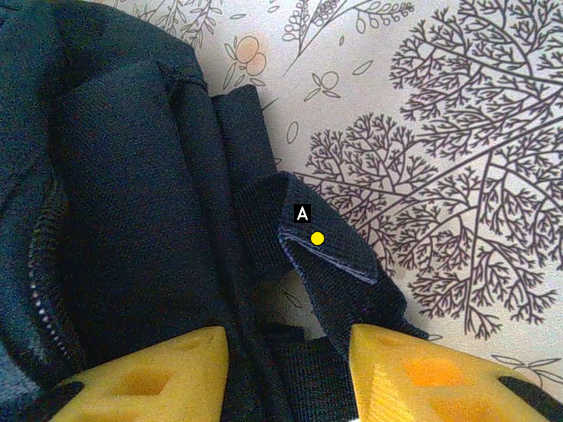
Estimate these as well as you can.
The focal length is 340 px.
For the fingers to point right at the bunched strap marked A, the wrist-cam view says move up.
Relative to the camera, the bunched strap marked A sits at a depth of 91mm.
